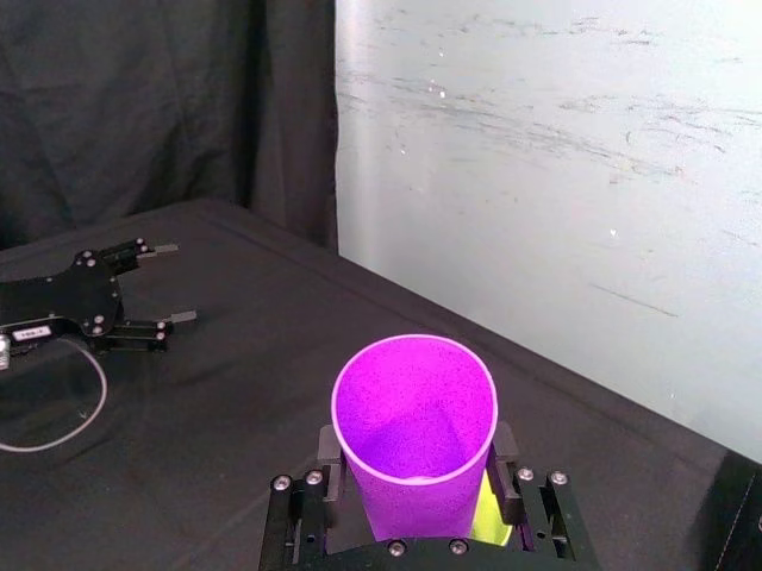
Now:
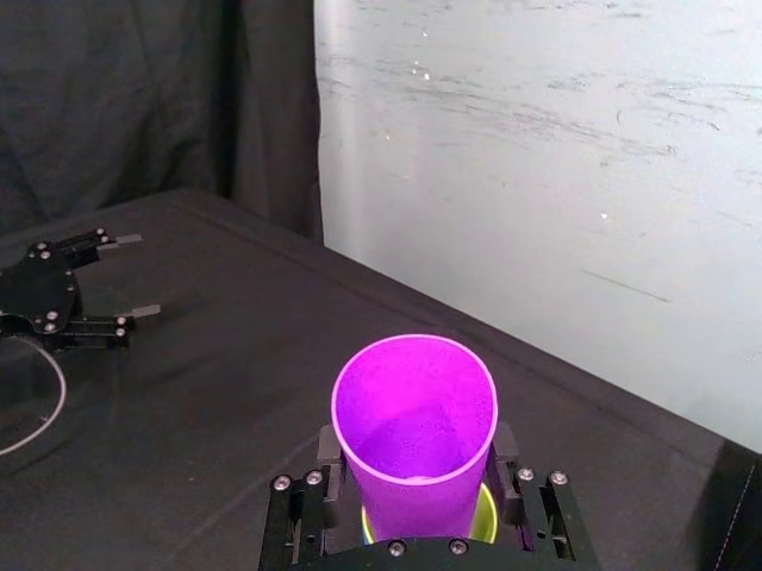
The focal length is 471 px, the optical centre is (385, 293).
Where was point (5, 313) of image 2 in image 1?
[56, 316]
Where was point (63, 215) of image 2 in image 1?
[92, 222]
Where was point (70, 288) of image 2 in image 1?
[115, 294]
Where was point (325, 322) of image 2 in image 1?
[344, 330]
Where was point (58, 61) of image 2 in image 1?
[94, 77]
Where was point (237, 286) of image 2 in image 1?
[259, 293]
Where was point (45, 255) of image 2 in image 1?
[91, 262]
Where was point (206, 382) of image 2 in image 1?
[232, 385]
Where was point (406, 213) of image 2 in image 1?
[419, 225]
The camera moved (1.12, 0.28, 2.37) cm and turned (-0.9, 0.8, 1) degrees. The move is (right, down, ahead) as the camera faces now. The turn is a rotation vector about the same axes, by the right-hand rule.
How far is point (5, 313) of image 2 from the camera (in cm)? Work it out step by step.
Same point in image 1: (56, 316)
Lens distortion: small
Without the rotation = (56, 316) rotated by (0.9, -0.8, -1) degrees = (47, 315)
Disparity in x = 47 − 5 = 42 px
Pixels from centre = 47 − 385 = -338 px
Depth = (focal length × move right − pixels from centre × move ahead) / disparity = (471 × 1.12 − (-338) × 2.37) / 42 = (527.52 − (-801.06)) / 42 = 1328.58 / 42 = 31.6 cm
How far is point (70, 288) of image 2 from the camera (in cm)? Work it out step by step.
Same point in image 1: (115, 294)
Lens distortion: small
Without the rotation = (115, 294) rotated by (0.9, -0.8, -1) degrees = (106, 291)
Disparity in x = 106 − 70 = 36 px
Pixels from centre = 106 − 385 = -279 px
Depth = (focal length × move right − pixels from centre × move ahead) / disparity = (471 × 1.12 − (-279) × 2.37) / 36 = (527.52 − (-661.23)) / 36 = 1188.75 / 36 = 33.0 cm
